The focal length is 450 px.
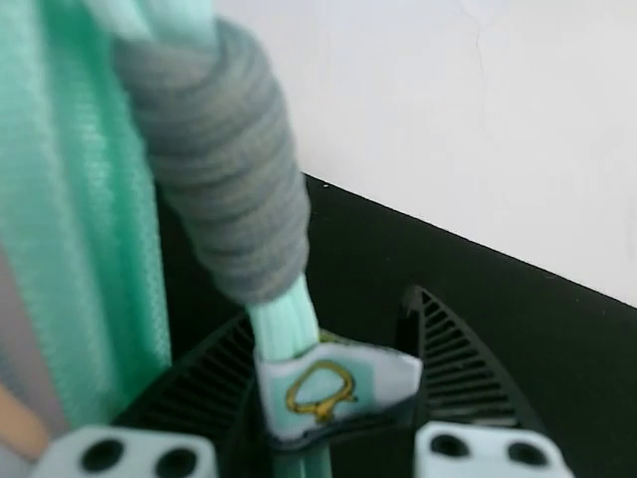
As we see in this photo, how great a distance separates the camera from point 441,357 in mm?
103

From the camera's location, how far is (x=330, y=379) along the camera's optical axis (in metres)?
0.097

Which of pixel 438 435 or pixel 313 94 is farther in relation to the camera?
pixel 313 94

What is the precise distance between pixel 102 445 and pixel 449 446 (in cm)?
5.8

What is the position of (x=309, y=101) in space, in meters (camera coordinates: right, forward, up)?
(-0.013, 0.280, 0.086)

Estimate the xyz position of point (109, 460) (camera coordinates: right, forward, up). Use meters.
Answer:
(-0.036, 0.074, -0.036)

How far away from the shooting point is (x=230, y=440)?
0.084m

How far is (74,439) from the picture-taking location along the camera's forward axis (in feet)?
0.243

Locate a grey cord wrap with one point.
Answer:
[231, 169]

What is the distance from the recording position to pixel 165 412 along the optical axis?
8.9 cm

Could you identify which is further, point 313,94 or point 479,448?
point 313,94

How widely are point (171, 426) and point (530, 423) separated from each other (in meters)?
0.069

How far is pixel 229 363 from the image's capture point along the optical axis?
4.02 inches

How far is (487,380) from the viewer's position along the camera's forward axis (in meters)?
0.096

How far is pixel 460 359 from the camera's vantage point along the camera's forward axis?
0.338ft

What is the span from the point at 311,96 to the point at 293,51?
2.8 cm

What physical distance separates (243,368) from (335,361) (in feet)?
0.070
